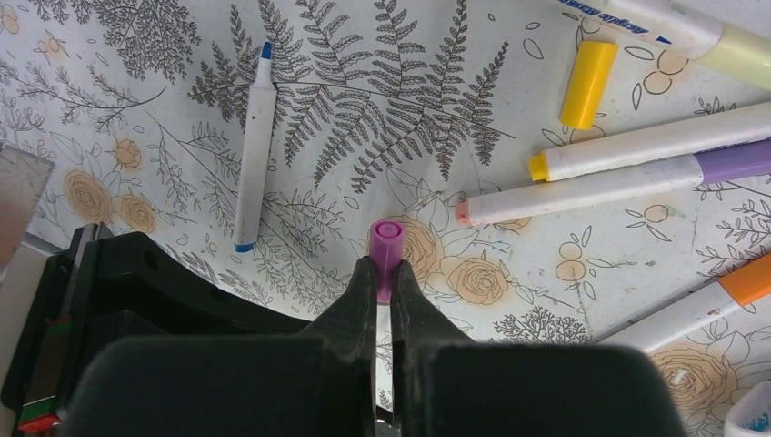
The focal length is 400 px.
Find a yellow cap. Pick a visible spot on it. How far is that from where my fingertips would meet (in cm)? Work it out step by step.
Where the fingertips would meet: pixel (386, 269), depth ≈ 14.9 cm
Yellow cap: pixel (595, 58), depth ≈ 13.9 cm
Ahead = object depth - fingertip depth = 13.9 - 14.9 = -1.0 cm
Right of the fingertips ≈ 7.5 cm
Down from the fingertips ≈ -7.6 cm
Distance = √(ahead² + right² + down²) = √((-1.0)² + 7.5² + (-7.6)²) = 10.7 cm
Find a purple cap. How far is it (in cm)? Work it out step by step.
Location: (740, 161)
Opposite edges: (732, 146), (739, 178)
Span in pixels = √((739 - 732)² + (178 - 146)²) = 33 px
True span ≈ 1.1 cm
Depth = focal length × true span / span in pixels = 400 × 1.1 / 33 = 13.3 cm
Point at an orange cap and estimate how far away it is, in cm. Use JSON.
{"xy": [745, 282], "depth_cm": 15.4}
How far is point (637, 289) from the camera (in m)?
0.17
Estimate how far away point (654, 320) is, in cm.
17.3
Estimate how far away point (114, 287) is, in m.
0.12
